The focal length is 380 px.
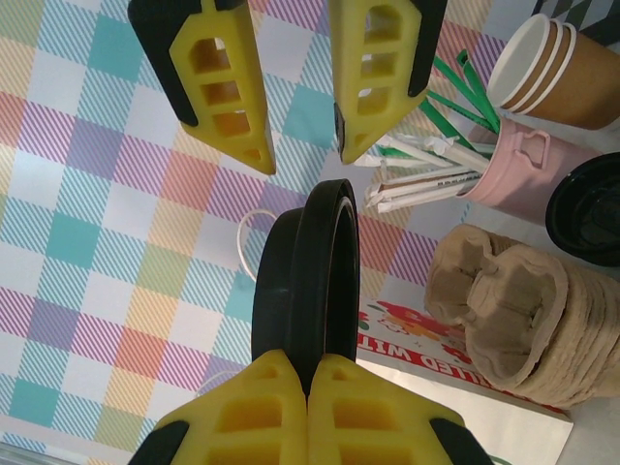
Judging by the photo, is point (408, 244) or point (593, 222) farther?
point (408, 244)

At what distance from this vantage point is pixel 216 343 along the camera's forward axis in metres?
0.733

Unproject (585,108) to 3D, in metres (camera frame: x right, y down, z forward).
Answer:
(0.267, -0.119, 0.358)

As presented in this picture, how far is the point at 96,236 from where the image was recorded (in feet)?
2.309

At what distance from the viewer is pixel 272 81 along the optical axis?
2.133 feet

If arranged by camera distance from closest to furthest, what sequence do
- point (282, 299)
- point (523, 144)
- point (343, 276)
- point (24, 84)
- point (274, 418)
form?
point (274, 418), point (282, 299), point (343, 276), point (523, 144), point (24, 84)

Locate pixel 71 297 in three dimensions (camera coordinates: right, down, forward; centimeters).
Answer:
(-44.9, 12.4, 72.6)

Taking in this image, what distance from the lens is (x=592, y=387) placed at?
25.7 cm

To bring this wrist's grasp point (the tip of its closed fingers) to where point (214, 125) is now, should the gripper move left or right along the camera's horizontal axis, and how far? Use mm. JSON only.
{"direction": "left", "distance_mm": 29}

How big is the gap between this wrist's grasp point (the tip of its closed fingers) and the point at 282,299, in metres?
0.021

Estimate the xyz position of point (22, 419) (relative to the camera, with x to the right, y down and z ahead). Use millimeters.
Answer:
(-579, 382, 774)

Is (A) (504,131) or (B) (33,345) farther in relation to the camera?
(B) (33,345)

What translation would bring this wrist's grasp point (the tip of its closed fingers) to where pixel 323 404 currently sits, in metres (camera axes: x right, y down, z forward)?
(0.002, -0.005, -0.026)

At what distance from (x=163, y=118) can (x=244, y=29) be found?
62.0cm

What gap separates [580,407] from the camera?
310 millimetres

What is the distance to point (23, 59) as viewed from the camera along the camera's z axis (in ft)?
2.163

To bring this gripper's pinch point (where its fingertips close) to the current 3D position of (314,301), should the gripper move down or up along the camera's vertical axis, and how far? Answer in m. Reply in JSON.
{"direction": "up", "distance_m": 0.019}

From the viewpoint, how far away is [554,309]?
9.87 inches

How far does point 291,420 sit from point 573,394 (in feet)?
0.938

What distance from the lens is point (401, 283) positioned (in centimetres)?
70.4

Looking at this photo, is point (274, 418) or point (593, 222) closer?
point (274, 418)

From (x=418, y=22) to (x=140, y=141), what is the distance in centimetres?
66.4

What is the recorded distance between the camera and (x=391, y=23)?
0.103 metres

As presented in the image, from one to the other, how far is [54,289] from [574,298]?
32.10 inches

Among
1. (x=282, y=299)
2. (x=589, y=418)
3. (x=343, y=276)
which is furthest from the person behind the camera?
(x=589, y=418)

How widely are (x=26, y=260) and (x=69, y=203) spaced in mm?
144

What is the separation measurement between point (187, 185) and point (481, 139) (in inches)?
19.02
